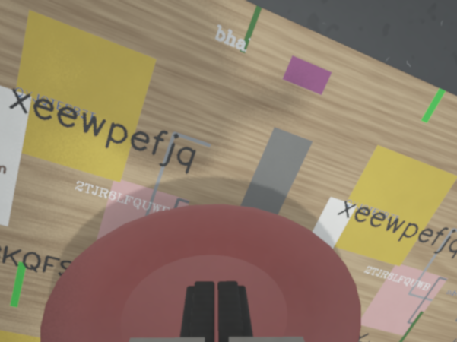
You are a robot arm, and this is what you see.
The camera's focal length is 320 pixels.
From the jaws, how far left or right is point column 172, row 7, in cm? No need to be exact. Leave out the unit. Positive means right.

-2

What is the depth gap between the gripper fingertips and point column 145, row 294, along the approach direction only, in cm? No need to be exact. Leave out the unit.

8

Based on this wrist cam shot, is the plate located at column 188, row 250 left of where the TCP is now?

yes

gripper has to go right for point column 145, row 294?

no

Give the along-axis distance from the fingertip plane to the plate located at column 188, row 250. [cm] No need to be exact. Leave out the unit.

7

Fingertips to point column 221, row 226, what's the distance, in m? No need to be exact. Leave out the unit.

0.07

